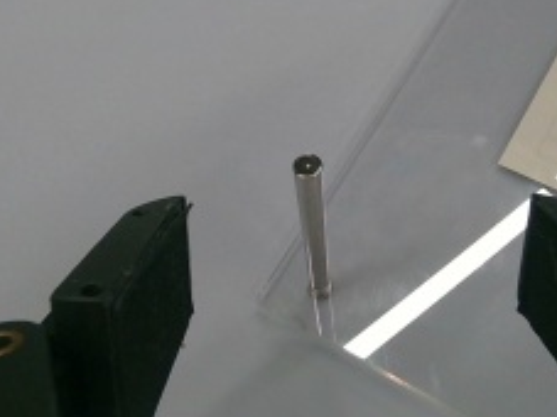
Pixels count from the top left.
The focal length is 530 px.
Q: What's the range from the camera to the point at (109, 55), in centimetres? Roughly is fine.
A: The point at (109, 55) sits about 23 centimetres away.
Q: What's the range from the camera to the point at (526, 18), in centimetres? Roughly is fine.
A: The point at (526, 18) sits about 22 centimetres away.
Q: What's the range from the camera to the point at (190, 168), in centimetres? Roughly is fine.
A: The point at (190, 168) sits about 20 centimetres away.
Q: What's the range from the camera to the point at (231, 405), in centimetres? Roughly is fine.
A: The point at (231, 405) sits about 15 centimetres away.
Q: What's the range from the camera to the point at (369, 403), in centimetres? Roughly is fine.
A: The point at (369, 403) sits about 15 centimetres away.
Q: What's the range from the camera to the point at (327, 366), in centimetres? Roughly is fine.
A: The point at (327, 366) sits about 16 centimetres away.
